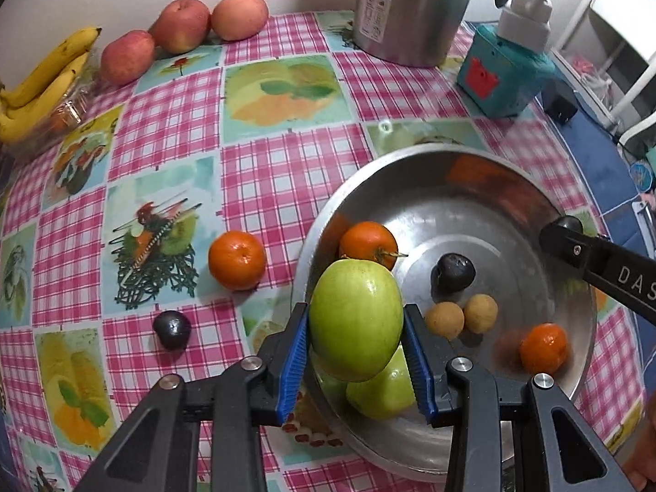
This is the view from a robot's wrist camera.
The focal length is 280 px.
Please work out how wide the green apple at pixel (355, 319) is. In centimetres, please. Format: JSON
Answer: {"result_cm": 3.6}
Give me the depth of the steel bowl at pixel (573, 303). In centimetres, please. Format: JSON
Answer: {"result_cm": 17.7}
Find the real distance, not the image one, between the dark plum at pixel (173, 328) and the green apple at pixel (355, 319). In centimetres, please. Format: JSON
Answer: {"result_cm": 12.2}
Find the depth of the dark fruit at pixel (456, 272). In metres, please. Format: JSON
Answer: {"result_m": 0.173}
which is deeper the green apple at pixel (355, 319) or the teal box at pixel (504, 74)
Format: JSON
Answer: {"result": "teal box"}
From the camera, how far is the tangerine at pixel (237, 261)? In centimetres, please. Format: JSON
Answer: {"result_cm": 15.1}
